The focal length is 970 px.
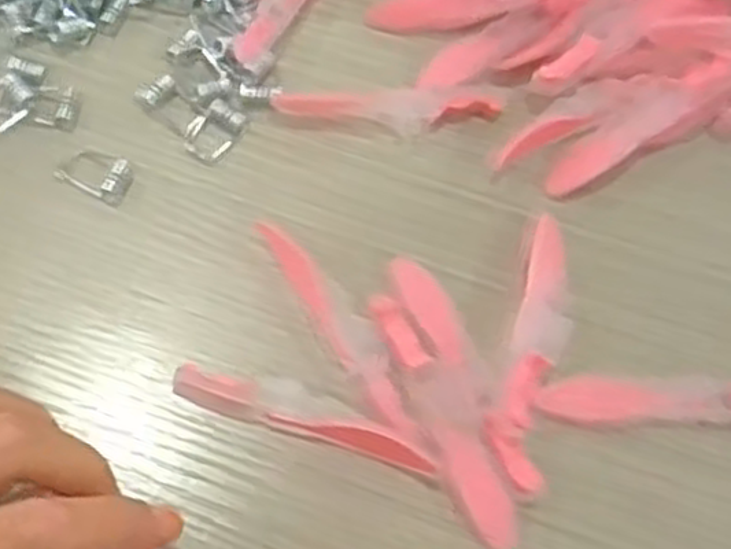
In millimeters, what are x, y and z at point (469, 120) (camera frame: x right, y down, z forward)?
(34, -55, 361)

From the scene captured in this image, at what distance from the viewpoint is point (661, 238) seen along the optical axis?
357 millimetres

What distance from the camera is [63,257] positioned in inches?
12.29

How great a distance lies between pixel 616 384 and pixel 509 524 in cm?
5.7

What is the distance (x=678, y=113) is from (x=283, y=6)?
0.137m

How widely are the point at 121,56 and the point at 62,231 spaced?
0.074m

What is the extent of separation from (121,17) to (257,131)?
0.069 m

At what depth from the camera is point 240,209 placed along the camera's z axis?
332 millimetres

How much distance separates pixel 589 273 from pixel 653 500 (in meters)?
0.070

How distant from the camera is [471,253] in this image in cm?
34.2

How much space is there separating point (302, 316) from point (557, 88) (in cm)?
12.4

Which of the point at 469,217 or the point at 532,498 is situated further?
the point at 469,217

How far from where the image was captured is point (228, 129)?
1.110 feet

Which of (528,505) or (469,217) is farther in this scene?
(469,217)

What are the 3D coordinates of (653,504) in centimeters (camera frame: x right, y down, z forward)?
(7.7, 6.4, 32.1)

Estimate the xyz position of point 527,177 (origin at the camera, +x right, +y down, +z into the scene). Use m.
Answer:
(0.052, -0.034, 0.357)

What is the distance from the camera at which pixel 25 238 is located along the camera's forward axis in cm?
31.1

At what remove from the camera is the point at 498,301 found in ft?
1.097

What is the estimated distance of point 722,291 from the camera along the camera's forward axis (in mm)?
355

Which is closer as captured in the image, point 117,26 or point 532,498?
point 532,498

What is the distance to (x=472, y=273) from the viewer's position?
339mm
